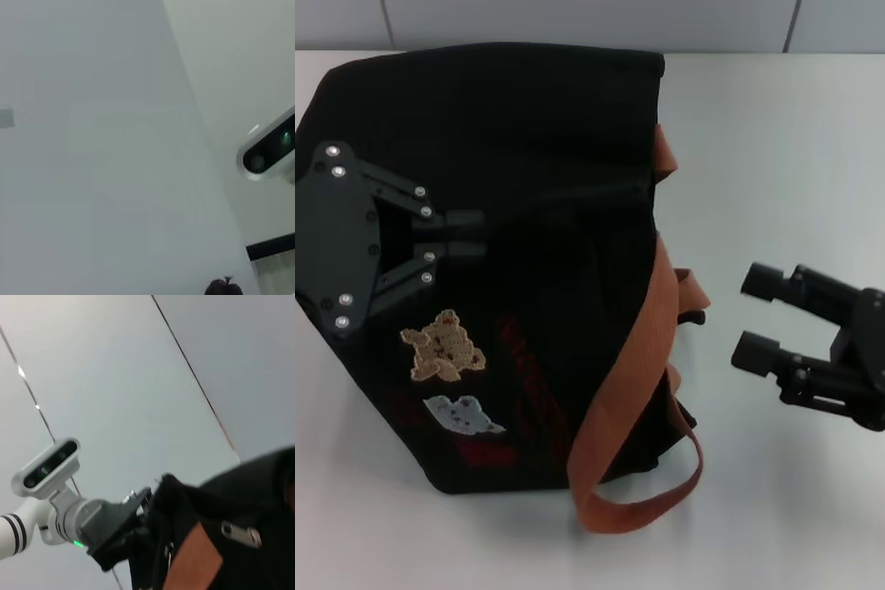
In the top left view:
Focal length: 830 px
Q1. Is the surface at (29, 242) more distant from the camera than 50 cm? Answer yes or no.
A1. Yes

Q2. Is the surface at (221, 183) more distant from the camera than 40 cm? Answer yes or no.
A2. Yes

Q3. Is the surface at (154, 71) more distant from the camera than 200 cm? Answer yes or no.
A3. No

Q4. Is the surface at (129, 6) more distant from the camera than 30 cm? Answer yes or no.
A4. Yes

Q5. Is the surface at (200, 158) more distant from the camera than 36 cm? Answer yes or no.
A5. Yes

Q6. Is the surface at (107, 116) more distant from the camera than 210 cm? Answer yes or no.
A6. No

